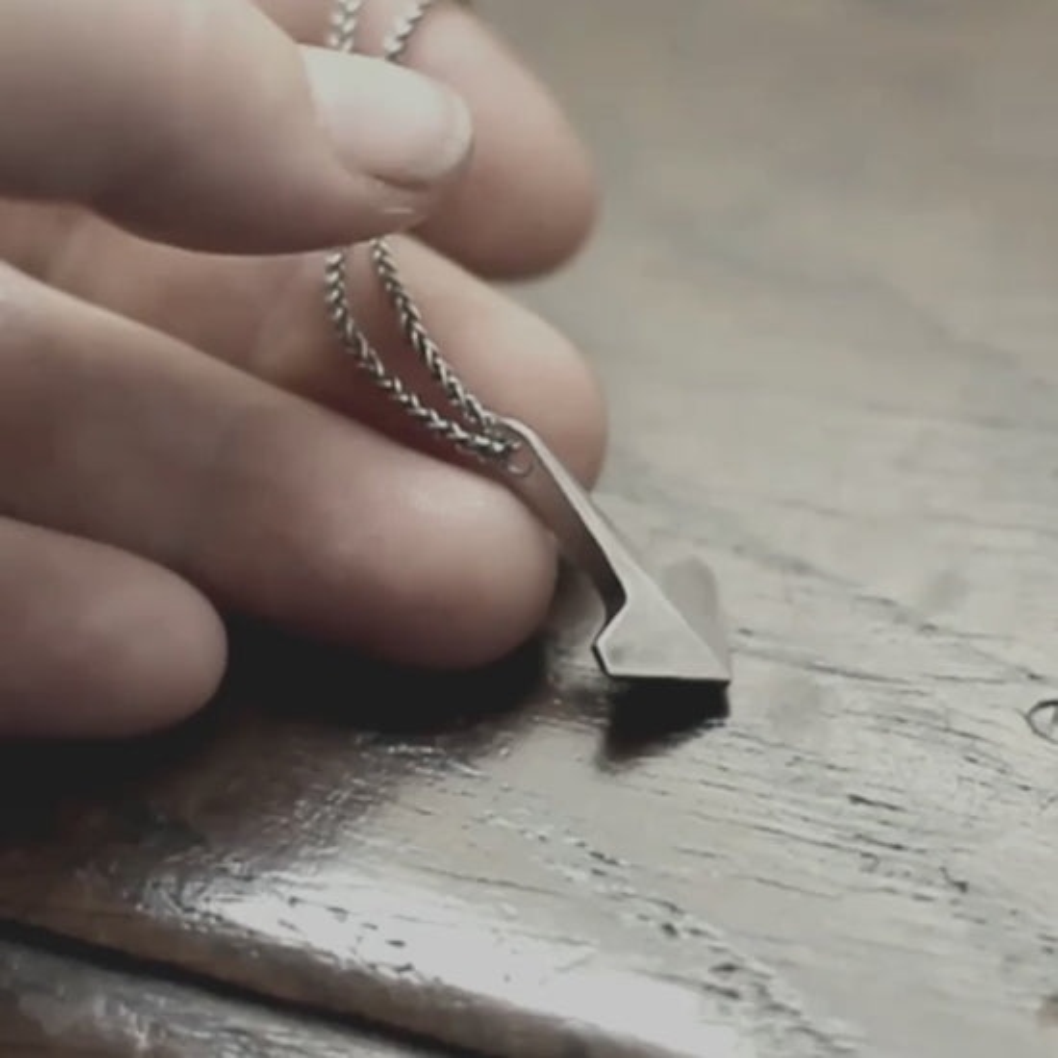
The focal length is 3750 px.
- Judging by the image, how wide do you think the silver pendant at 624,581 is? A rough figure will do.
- The silver pendant at 624,581 has a width of 1 cm.
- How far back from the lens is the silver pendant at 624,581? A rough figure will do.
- The silver pendant at 624,581 appears at a camera distance of 30 cm.
